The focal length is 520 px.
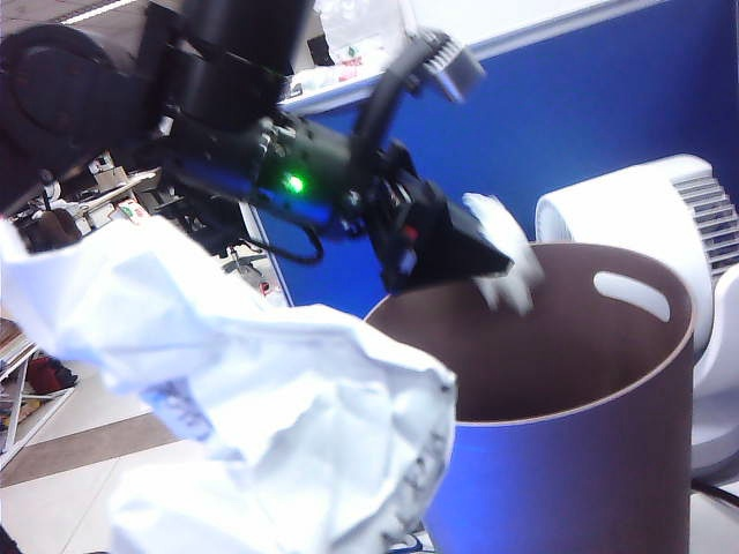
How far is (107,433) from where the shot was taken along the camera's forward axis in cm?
243.8

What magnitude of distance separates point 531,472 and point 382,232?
136 mm

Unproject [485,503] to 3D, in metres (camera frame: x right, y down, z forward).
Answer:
(0.057, 0.118, 0.273)

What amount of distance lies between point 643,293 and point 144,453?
2.294 metres

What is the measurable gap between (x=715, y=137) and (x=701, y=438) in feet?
1.164

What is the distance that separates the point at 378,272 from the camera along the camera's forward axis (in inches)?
26.49

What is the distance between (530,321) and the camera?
0.423 meters

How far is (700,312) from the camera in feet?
1.464

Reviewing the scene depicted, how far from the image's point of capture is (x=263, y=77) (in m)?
0.262

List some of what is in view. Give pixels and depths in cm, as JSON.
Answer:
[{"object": "pink trash can", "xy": [577, 382], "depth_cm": 42.7}]

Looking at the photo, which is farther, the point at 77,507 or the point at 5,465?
the point at 5,465

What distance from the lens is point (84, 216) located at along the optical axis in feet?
14.897

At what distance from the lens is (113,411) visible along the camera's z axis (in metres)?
2.614

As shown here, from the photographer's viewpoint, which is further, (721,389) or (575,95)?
(575,95)

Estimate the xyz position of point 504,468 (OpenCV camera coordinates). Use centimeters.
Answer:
(6.1, 9.3, 25.3)

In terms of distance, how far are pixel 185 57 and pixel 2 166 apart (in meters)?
0.100

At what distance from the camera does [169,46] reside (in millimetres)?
251

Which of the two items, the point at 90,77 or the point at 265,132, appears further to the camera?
the point at 265,132
